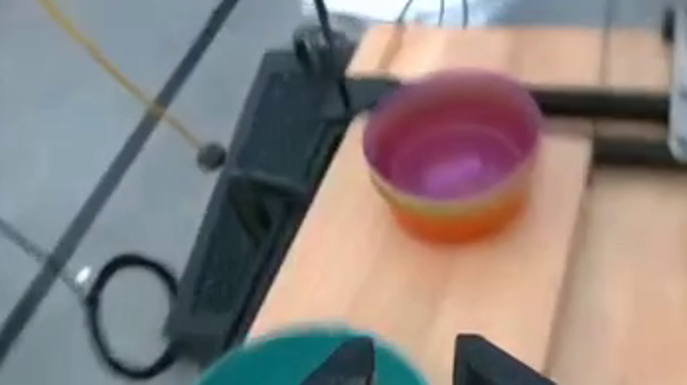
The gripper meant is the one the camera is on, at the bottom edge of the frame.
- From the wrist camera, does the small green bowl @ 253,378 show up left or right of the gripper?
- For the small green bowl @ 253,378, it's left.
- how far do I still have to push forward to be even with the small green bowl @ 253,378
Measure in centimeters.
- Roughly 19.6 cm ahead of the tips.
